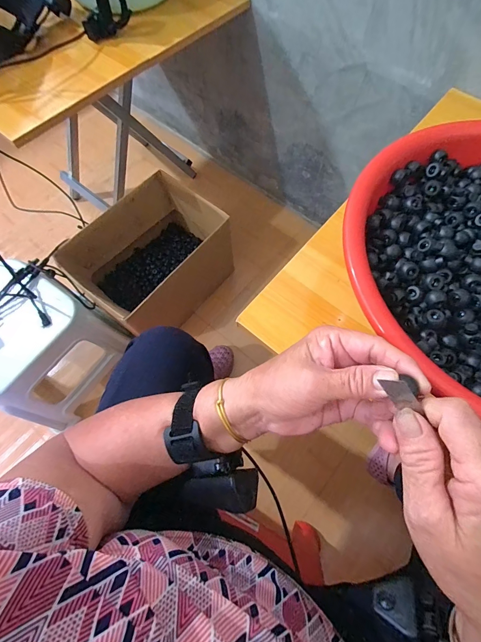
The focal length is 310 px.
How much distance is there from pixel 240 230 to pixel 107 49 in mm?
586

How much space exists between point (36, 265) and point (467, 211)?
790 millimetres

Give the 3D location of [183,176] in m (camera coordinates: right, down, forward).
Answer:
(-0.214, -0.544, 1.149)

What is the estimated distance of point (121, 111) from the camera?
831mm

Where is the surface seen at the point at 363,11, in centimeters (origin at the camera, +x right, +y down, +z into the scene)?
(22.5, -56.5, 53.7)

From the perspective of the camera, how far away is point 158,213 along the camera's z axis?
92.7cm

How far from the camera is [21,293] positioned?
0.66m

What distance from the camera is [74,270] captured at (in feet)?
2.65

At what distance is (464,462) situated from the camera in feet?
0.50

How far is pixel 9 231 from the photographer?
3.544ft

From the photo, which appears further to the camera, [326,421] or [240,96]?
[240,96]

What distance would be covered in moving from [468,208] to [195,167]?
1.11 metres

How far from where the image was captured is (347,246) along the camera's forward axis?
278 millimetres

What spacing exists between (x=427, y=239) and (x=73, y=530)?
37.5cm

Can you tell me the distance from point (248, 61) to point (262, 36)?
0.10 m

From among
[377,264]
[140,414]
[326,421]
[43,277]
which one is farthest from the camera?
[43,277]

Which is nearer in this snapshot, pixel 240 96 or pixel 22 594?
pixel 22 594

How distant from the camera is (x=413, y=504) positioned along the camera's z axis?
161 mm

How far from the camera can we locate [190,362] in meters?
0.45

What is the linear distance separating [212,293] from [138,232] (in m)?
0.28

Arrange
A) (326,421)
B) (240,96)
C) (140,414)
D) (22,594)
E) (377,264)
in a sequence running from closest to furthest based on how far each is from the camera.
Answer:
(22,594) → (326,421) → (140,414) → (377,264) → (240,96)

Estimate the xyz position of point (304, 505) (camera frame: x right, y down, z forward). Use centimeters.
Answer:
(15.5, 44.4, 75.3)
